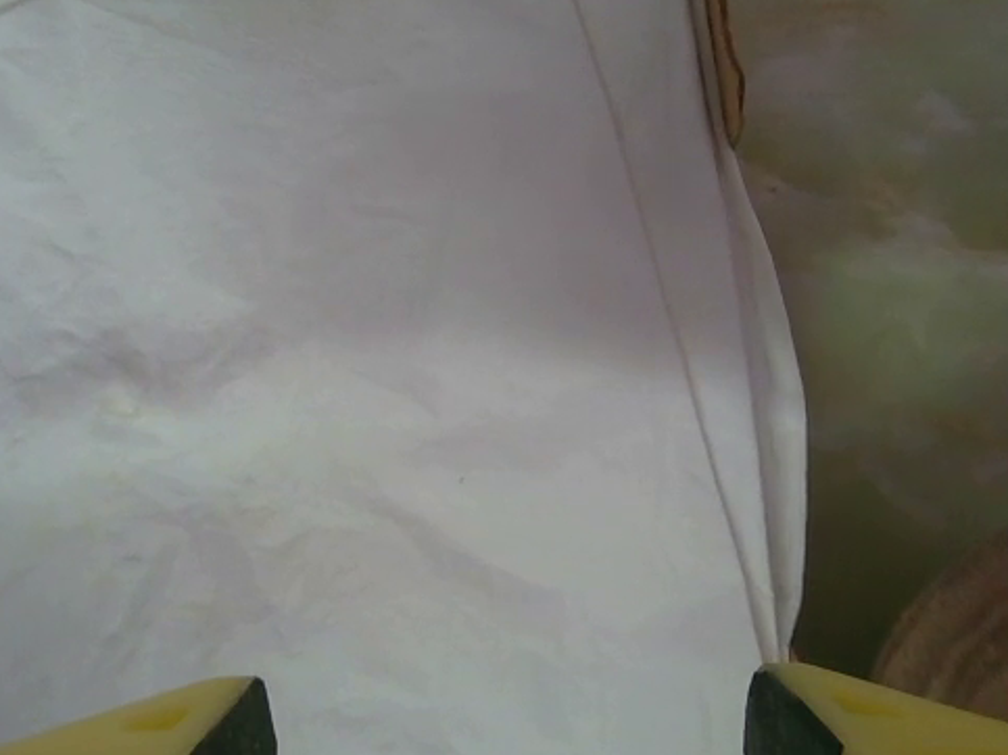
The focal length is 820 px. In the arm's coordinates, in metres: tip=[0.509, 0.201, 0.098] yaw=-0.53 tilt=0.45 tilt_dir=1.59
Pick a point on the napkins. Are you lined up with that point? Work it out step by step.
Napkins: at (345, 368)
Where the gripper would land: (572, 591)
Offset right in the picture ≈ -0.040 m
Offset up in the picture ≈ 0.038 m
Picture right, in the arm's axes = (cos(yaw), sin(yaw)) = (cos(-0.53), sin(-0.53)) = (0.863, -0.506)
Picture up, in the arm's axes = (-sin(yaw), cos(yaw)) = (0.506, 0.863)
Move = offset right × picture right + offset up × picture up = -0.040 × (0.863, -0.506) + 0.038 × (0.506, 0.863) = (-0.015, 0.053) m
Target = tip + move = (0.509, 0.201) + (-0.015, 0.053) = (0.494, 0.254) m
Distance to move = √((-0.015)² + 0.053²) = 0.055 m
Lined up (within 0.02 m)? 0.055 ≥ 0.02, so no
